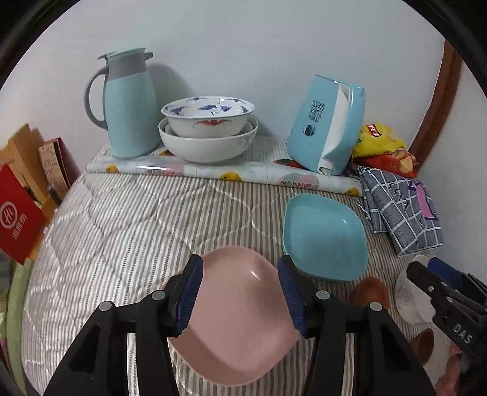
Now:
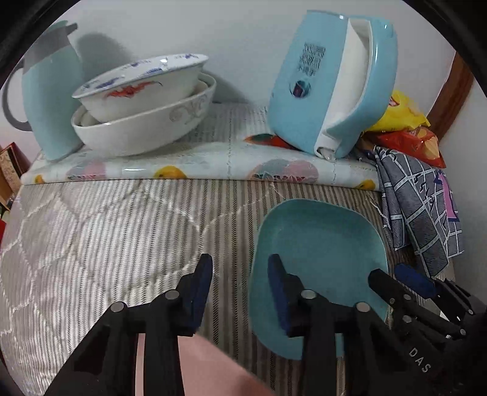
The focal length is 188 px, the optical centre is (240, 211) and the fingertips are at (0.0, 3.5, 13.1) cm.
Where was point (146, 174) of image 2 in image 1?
[214, 176]
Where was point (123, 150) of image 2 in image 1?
[198, 158]
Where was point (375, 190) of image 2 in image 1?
[360, 196]
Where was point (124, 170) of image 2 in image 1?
[198, 171]
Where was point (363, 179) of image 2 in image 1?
[350, 187]
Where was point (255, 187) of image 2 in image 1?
[281, 189]
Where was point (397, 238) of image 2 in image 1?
[375, 224]
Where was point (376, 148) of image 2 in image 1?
[359, 167]
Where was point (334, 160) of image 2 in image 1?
[330, 175]
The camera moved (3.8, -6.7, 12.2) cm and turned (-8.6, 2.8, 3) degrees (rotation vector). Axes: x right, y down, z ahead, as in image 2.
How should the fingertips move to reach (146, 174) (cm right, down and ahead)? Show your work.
In image 1: (214, 176)
Lens distortion: too large to triangulate
Depth: about 18.4 cm
Right of the camera: about -10.3 cm
Down from the camera: about -4.1 cm
Offset = (right, down, depth) - fingertips = (-10.3, -4.1, 18.4) - (0.0, 3.5, 13.1) = (-10.3, -7.6, 5.3) cm
Between the fingers? no
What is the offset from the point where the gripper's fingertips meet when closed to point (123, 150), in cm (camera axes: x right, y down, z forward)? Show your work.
In image 1: (198, 158)
Lens distortion: too large to triangulate
Depth: about 16.1 cm
Right of the camera: about -12.3 cm
Down from the camera: about -6.4 cm
Offset = (right, down, depth) - fingertips = (-12.3, -6.4, 16.1) - (0.0, 3.5, 13.1) = (-12.3, -9.9, 3.0) cm
Between the fingers? no
